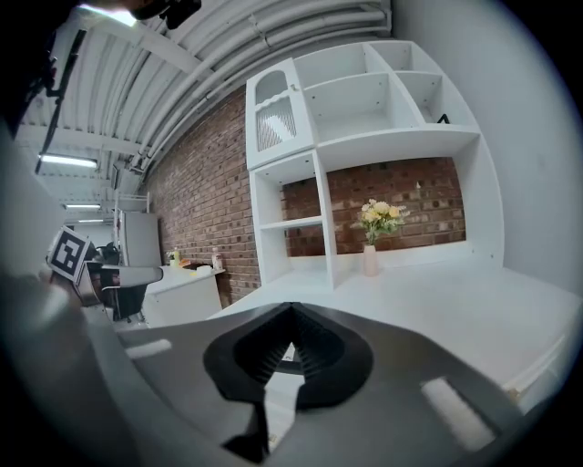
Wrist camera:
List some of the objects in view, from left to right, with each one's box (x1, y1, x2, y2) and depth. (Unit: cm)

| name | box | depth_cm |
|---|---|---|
| white cabinet | [250, 150, 336, 291] | 60.5 |
| yellow flower bouquet | [353, 199, 410, 245] | 45.5 |
| pink vase | [363, 245, 379, 276] | 48.7 |

